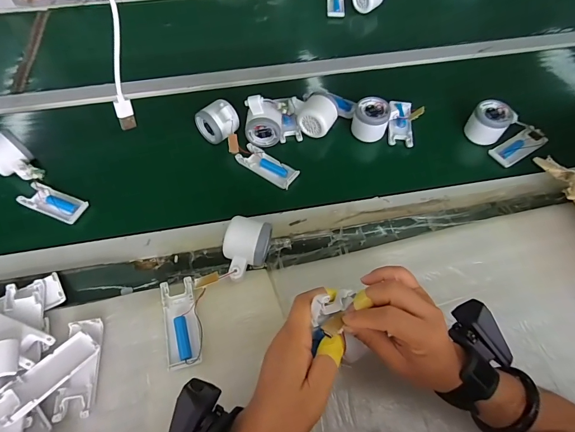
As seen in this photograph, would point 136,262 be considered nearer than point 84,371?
No

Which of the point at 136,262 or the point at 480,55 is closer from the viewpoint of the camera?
the point at 136,262

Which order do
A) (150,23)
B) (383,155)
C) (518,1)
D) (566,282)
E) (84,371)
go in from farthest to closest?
(518,1), (150,23), (383,155), (566,282), (84,371)

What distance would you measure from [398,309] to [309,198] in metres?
0.403

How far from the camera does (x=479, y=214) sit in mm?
508

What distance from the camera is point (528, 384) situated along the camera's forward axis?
0.329m

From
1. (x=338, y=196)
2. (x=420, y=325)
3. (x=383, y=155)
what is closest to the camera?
(x=420, y=325)

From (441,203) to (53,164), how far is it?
2.043ft

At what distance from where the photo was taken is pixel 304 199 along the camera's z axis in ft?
2.207

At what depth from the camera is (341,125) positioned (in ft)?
1.962

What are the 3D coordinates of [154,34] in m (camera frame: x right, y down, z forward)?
(-0.295, -0.402, 0.753)

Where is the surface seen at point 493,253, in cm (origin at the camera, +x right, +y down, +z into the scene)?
(29.0, 5.3, 47.9)

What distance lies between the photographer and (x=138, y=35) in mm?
738

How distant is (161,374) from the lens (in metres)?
0.386

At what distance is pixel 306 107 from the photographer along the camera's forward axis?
563mm

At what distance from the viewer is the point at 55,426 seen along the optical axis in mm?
363

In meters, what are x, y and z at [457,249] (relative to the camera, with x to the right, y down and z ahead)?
(0.239, 0.047, 0.475)

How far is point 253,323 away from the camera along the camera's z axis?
0.422 meters

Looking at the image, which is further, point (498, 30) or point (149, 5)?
point (498, 30)

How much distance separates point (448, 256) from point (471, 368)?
183 millimetres

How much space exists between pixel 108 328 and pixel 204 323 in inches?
4.74

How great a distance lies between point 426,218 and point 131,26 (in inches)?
27.93

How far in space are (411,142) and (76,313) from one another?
0.556m
